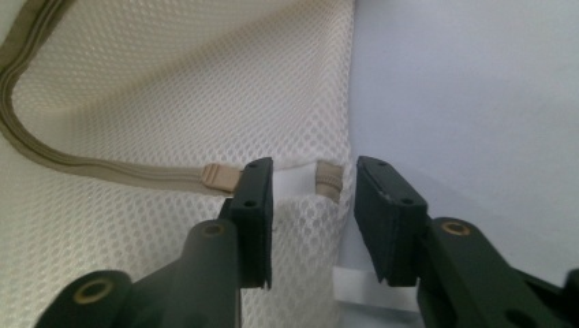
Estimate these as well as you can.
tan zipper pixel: 103,167
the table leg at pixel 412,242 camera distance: Not in this picture
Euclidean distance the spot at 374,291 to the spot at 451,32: 13.8 cm
